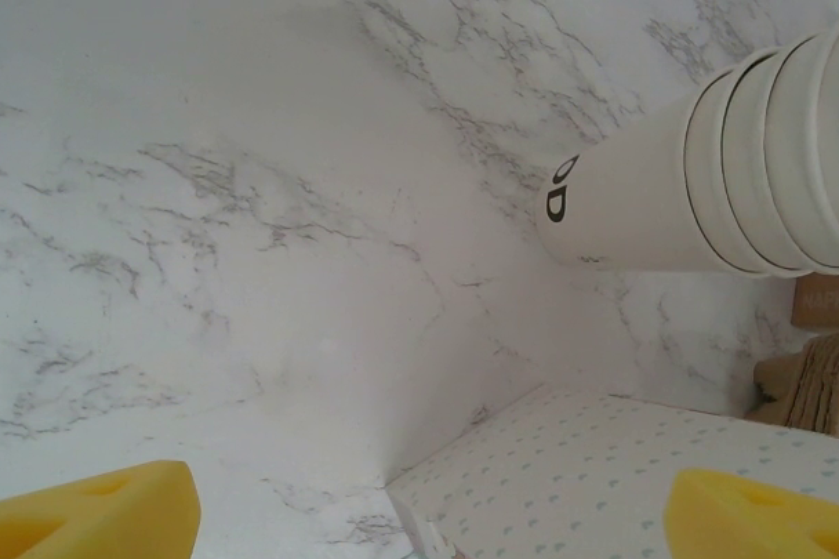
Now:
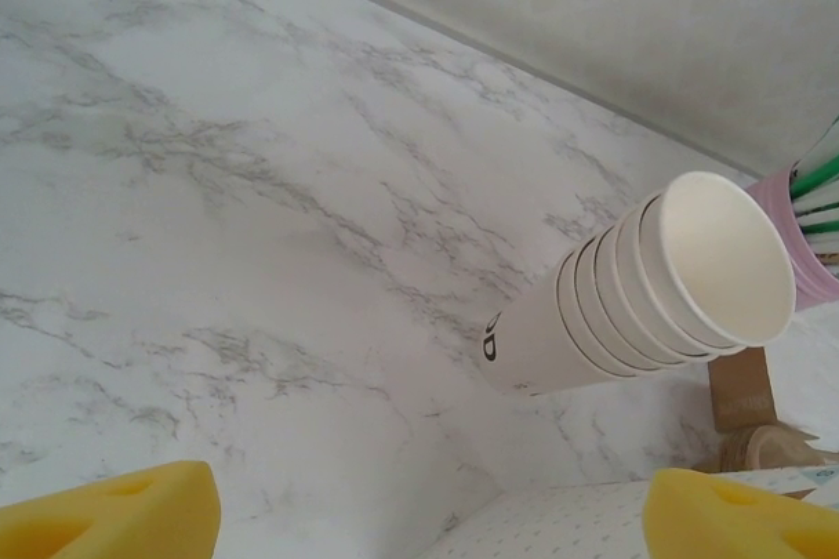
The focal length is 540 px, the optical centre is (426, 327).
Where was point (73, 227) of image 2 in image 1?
out of view
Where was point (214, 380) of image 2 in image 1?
[186, 220]
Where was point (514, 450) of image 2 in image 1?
[563, 334]
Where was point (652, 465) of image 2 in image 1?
[714, 360]
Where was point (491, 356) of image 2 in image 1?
[557, 216]
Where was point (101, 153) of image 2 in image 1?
out of view
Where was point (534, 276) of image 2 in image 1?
[620, 109]
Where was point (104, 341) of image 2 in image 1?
[21, 152]
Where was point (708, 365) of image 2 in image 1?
hidden
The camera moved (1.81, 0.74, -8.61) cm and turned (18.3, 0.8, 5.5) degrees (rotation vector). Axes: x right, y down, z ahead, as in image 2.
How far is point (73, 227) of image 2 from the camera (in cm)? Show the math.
In image 1: out of view, so can't triangulate
Depth by eye: about 30.8 cm
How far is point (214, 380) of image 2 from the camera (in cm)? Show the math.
In image 1: (186, 220)
Lens distortion: small
With the camera's turn undone = (186, 220) rotated by (-18.3, -0.8, -5.5) degrees = (177, 418)
Disparity in y = 418 - 380 = 38 px
Pixels from centre = 418 - 327 = 91 px
Depth = (focal length * move down - pixels from centre * move ahead) / disparity = (540 * 0.74 - 91 * (-8.61)) / 38 = (399.6 - (-783.51)) / 38 = 1183.11 / 38 = 31.1 cm
